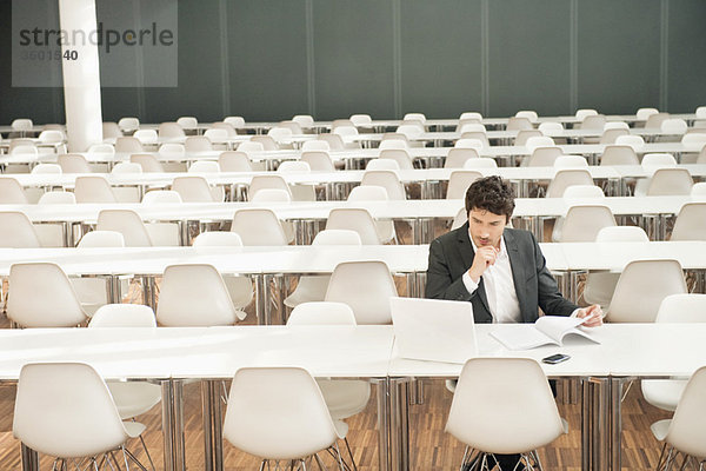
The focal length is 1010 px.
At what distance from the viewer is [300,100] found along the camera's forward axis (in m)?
17.4

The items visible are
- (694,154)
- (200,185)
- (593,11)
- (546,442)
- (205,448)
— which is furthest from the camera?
(593,11)

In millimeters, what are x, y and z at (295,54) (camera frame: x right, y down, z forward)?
(-976, -3090, 17328)

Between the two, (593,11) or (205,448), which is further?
(593,11)

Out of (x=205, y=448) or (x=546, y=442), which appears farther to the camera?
(x=205, y=448)

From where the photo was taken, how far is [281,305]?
6340 millimetres

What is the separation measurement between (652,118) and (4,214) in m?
9.67

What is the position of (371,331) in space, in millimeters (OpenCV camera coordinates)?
(78, 412, 4348)

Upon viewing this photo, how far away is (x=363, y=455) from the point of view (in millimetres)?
4910

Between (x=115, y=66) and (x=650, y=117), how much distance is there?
8973 millimetres

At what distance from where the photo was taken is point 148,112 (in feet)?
58.2

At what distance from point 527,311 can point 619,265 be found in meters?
1.30

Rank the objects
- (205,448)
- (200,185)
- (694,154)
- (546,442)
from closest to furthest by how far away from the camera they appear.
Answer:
(546,442), (205,448), (200,185), (694,154)

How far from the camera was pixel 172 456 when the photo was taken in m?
4.02

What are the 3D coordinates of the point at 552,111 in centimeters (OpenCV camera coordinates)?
(334, -208, 1694)

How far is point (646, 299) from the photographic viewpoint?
523 centimetres

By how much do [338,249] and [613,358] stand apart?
259 cm

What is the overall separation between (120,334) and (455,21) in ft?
44.0

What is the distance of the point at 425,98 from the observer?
56.2 feet

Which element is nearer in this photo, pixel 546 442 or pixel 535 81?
pixel 546 442

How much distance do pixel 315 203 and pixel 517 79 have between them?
32.2ft

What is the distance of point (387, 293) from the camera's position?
17.7 feet

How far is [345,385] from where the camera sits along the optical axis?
4469 millimetres
